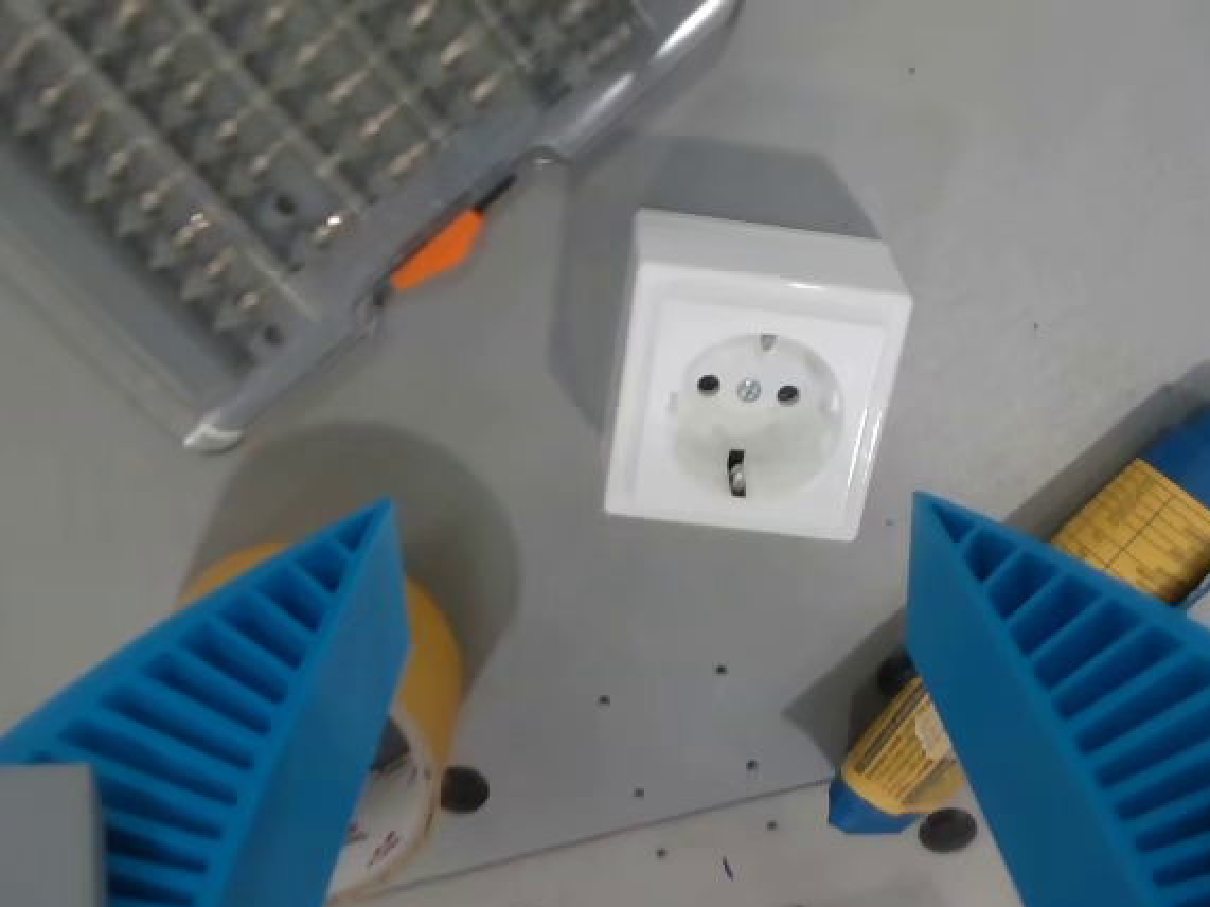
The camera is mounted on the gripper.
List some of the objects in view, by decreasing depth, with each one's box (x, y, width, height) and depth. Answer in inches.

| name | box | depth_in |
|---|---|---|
| yellow tape roll | [178, 543, 286, 360] | 14.1 |
| white power socket | [606, 210, 305, 330] | 11.7 |

